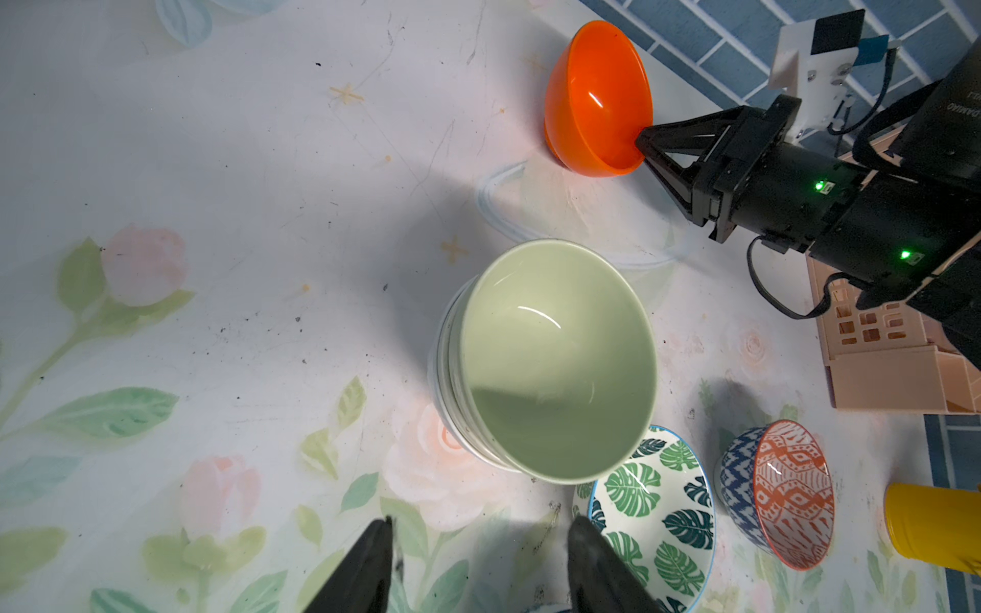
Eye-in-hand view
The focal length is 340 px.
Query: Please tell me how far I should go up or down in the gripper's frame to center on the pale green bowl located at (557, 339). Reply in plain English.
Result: You'd move 2 cm down.
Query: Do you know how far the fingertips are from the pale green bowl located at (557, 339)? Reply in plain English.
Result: Approximately 15 cm.
